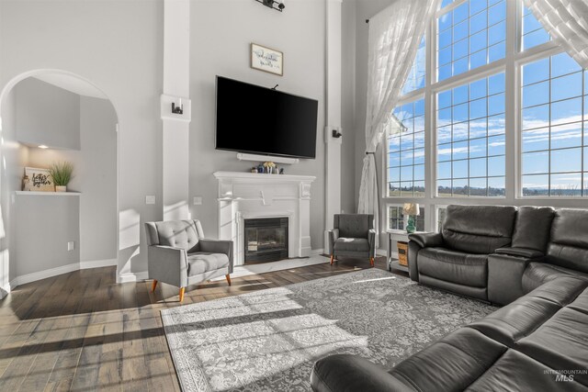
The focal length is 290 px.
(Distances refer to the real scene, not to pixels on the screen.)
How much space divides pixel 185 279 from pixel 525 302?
2.99 meters

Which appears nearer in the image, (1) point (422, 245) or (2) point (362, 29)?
(1) point (422, 245)

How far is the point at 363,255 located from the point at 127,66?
4.37m

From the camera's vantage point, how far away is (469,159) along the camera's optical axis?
4.52m

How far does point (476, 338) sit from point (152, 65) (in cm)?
466

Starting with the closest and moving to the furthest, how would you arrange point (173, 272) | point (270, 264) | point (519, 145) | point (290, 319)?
point (290, 319), point (173, 272), point (519, 145), point (270, 264)

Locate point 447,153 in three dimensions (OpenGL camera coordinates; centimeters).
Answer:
(252, 69, -483)

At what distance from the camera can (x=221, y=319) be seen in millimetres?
2719

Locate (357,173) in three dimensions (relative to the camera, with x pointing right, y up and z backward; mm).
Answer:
(1369, 492, -6309)

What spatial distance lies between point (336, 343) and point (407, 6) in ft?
18.0

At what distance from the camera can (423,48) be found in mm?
5152

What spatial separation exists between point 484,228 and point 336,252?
2.14 meters

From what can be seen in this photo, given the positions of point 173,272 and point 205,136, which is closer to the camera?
point 173,272

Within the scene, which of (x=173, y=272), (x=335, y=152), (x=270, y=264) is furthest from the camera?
(x=335, y=152)

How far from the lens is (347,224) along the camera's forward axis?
5.23 meters

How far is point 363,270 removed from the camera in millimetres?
4480

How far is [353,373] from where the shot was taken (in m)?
0.89

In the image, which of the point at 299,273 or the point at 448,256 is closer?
the point at 448,256

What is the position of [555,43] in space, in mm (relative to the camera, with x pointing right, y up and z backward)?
(3138, 1831, -3533)

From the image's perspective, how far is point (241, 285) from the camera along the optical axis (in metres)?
3.76

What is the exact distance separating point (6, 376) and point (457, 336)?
269cm

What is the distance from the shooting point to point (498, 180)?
415 cm

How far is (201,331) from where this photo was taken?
8.09ft
